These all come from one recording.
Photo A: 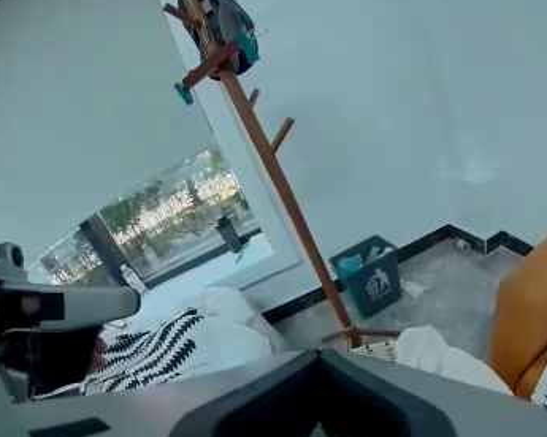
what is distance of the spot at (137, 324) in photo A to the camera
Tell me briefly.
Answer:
It's 973 mm away.
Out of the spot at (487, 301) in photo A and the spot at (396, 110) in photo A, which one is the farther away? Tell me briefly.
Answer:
The spot at (396, 110) in photo A is the more distant one.
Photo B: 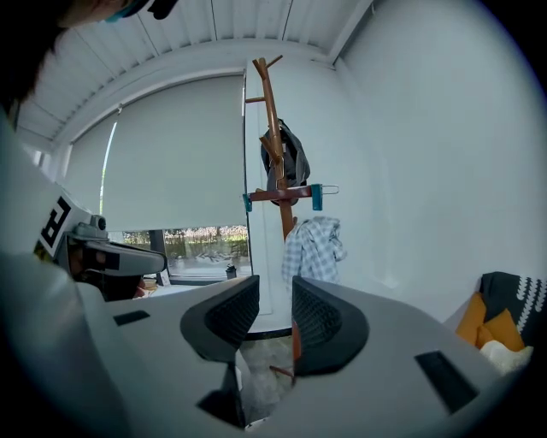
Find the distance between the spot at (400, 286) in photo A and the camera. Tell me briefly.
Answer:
The spot at (400, 286) in photo A sits about 923 mm away.
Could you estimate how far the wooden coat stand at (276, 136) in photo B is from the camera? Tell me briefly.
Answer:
The depth is 357 mm.
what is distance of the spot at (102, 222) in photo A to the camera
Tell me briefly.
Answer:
It's 1356 mm away.
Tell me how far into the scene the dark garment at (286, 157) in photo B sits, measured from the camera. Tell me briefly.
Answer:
It's roughly 365 mm from the lens.
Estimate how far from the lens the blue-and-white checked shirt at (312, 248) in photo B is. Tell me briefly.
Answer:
Roughly 290 mm from the viewpoint.
